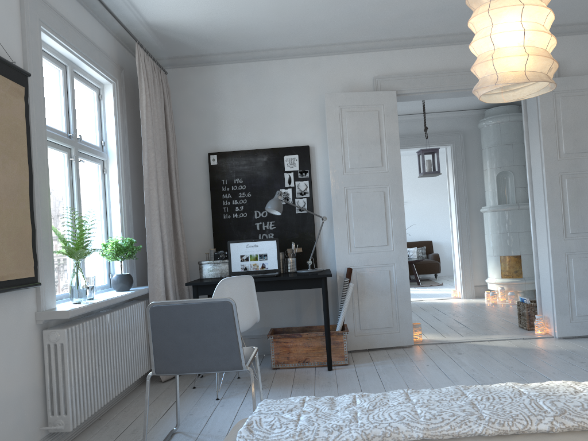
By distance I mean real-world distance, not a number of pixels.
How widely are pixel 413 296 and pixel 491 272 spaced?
1413 mm

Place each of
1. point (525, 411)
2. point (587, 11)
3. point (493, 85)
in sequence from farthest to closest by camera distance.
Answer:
point (587, 11) → point (493, 85) → point (525, 411)

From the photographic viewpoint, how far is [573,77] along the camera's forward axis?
4.58m

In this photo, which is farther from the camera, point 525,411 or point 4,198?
point 4,198

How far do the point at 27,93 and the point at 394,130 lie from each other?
10.0 feet

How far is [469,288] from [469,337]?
2.97 metres

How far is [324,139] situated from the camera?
4.76 metres

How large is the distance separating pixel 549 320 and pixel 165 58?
14.2 feet

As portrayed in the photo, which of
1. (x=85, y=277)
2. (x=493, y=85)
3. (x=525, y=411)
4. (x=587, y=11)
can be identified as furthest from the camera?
(x=587, y=11)

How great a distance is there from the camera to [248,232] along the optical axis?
15.5 ft

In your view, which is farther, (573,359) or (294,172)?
(294,172)

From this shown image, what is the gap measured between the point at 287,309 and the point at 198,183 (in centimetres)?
146

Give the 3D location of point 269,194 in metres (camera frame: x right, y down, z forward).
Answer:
(-0.23, -0.33, 4.72)

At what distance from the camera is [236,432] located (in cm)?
139

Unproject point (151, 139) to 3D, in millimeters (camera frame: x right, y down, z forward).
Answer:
(-1130, -718, 4034)

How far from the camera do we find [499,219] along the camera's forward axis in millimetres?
7115

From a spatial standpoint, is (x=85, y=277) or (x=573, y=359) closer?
(x=85, y=277)

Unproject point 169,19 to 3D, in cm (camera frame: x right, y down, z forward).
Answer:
(-97, -164, 396)

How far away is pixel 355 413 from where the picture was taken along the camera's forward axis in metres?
1.26

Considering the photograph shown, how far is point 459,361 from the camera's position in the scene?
4020 mm

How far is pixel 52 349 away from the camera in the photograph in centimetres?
270

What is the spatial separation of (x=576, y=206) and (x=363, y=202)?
190cm

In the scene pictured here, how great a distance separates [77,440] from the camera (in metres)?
2.86
